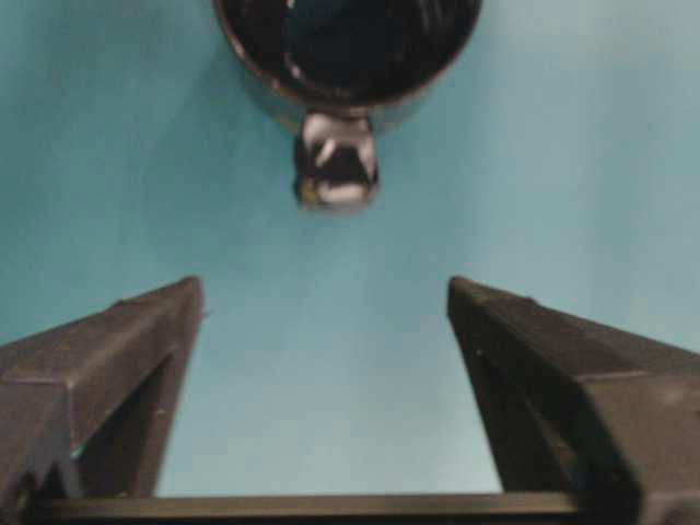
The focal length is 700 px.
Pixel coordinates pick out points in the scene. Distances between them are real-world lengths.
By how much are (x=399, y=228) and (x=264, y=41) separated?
77 mm

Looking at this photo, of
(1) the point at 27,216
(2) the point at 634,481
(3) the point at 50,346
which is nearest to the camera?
(2) the point at 634,481

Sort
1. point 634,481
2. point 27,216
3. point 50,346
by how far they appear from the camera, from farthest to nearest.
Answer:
point 27,216, point 50,346, point 634,481

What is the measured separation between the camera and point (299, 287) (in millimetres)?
233

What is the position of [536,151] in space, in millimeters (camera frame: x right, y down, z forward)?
(69, -37, 240)

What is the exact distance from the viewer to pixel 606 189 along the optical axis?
0.789 feet

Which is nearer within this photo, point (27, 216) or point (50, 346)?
point (50, 346)

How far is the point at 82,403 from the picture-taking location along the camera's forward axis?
0.311ft

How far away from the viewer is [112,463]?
0.12 metres

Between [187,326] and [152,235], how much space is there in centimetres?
9.1

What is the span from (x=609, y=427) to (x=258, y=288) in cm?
15.4

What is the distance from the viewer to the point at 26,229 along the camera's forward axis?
0.23 metres

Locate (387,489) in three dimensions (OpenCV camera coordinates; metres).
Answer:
(0.017, 0.077, 0.232)

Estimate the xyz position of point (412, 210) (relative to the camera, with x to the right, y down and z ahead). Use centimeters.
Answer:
(2.6, -1.6, 23.7)

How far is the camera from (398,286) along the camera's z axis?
0.772 ft

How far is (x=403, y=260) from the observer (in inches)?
9.28

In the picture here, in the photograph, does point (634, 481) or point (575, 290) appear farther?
point (575, 290)

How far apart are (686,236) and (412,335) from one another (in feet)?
0.33

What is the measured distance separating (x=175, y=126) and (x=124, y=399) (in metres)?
0.14

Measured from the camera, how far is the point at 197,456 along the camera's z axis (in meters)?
0.23

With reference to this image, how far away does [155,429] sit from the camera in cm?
13.2

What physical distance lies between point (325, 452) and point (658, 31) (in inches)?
7.36
